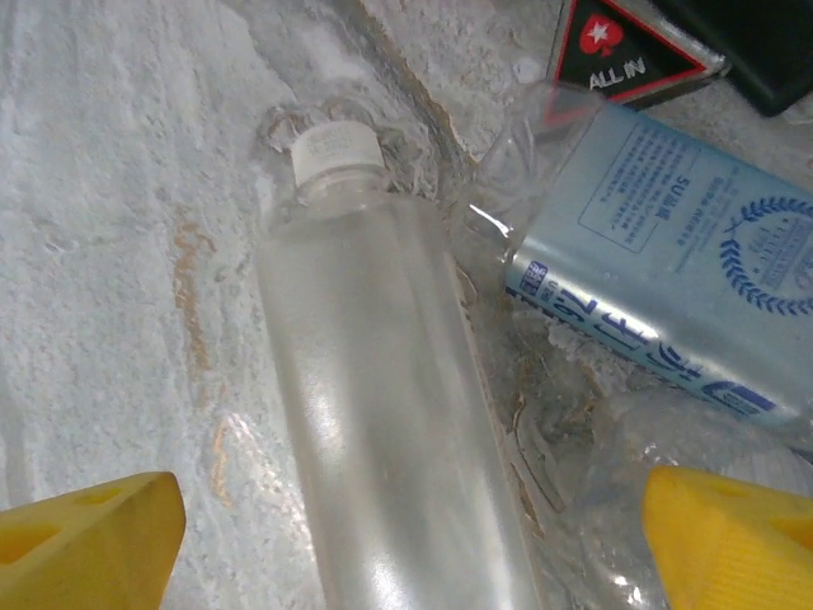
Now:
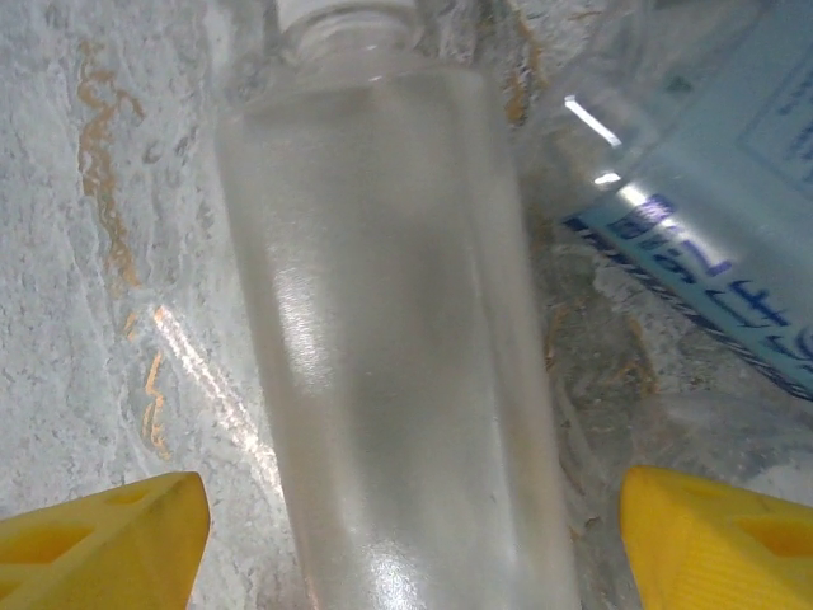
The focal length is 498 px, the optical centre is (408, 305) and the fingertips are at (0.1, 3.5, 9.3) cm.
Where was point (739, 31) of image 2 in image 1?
[568, 155]
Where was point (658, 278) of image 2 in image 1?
[570, 323]
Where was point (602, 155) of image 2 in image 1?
[498, 240]
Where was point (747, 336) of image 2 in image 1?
[638, 357]
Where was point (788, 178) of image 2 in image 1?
[614, 240]
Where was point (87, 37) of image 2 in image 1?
[181, 204]
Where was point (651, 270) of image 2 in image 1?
[561, 317]
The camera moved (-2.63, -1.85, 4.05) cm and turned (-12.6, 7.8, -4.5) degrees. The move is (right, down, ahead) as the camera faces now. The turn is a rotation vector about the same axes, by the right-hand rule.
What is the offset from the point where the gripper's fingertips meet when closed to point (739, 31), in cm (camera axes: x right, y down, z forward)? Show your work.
Match in image 1: (568, 155)
Lens distortion: small
Corrected for the turn = (568, 155) rotated by (12.6, -7.8, 4.5) degrees = (523, 45)
Disparity in x = 523 - 739 = -216 px
Pixels from centre = 523 - 408 = 115 px
Depth = (focal length × move right - pixels from centre × move ahead) / disparity = (498 × (-2.63) - 115 × 4.05) / (-216) = (-1309.74 - 465.75) / (-216) = -1775.49 / (-216) = 8.2 cm
Right of the camera = (x - centre x) × depth / focal length = (739 - 408) × 8.2 / 498 = 5.5 cm
Down from the camera = (y - centre y) × depth / focal length = (31 - 305) × 8.2 / 498 = -4.5 cm
From the fingertips = (right, down, depth) - fingertips = (5.5, -4.5, 8.2) - (0.1, 3.5, 9.3) = (5.4, -8.0, -1.1) cm
Between the fingers? no
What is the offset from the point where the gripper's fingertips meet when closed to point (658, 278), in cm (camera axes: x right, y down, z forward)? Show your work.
Match in image 1: (570, 323)
Lens distortion: small
Corrected for the turn = (570, 323) rotated by (12.6, -7.8, 4.5) degrees = (502, 224)
Disparity in x = 502 - 658 = -156 px
Pixels from centre = 502 - 408 = 94 px
Depth = (focal length × move right - pixels from centre × move ahead) / disparity = (498 × (-2.63) - 94 × 4.05) / (-156) = (-1309.74 - 380.7) / (-156) = -1690.44 / (-156) = 10.8 cm
Right of the camera = (x - centre x) × depth / focal length = (658 - 408) × 10.8 / 498 = 5.4 cm
Down from the camera = (y - centre y) × depth / focal length = (278 - 305) × 10.8 / 498 = -0.6 cm
From the fingertips = (right, down, depth) - fingertips = (5.4, -0.6, 10.8) - (0.1, 3.5, 9.3) = (5.3, -4.1, 1.5) cm
Between the fingers? no
